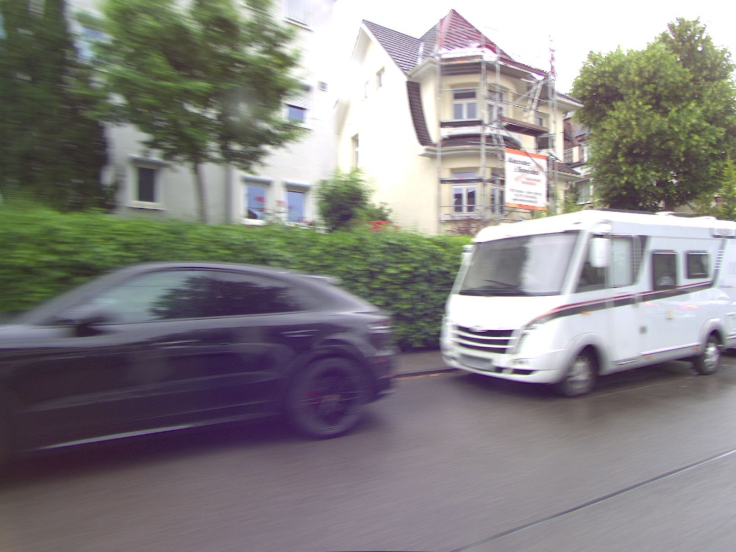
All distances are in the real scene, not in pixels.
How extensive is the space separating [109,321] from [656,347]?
7237 mm

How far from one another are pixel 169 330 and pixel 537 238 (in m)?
5.08

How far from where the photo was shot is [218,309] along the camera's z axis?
3.99 metres

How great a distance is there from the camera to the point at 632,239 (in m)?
6.57

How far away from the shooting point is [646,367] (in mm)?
7977

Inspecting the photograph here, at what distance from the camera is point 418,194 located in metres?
18.2

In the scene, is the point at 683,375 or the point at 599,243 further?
the point at 683,375

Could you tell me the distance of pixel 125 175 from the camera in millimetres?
10313

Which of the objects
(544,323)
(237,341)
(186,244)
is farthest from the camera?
(186,244)

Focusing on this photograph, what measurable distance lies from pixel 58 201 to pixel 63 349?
17.9 ft

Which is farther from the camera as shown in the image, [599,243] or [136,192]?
[136,192]

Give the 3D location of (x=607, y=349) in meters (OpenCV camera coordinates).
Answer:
(3.35, 0.99, 6.22)

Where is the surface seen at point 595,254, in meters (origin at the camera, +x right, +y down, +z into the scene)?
(2.97, -0.27, 5.81)

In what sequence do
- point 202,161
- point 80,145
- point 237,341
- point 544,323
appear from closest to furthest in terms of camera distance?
point 237,341
point 544,323
point 80,145
point 202,161

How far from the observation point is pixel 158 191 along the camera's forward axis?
35.4ft

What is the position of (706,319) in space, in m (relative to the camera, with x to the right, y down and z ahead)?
(5.82, 0.73, 7.59)

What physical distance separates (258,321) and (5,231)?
448 cm

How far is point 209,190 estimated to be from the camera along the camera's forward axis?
448 inches

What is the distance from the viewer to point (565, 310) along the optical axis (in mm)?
5857

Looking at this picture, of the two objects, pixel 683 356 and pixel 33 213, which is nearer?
pixel 33 213

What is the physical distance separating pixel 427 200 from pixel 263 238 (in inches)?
428

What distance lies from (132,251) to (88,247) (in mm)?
548

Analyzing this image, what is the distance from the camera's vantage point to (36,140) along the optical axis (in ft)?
23.7
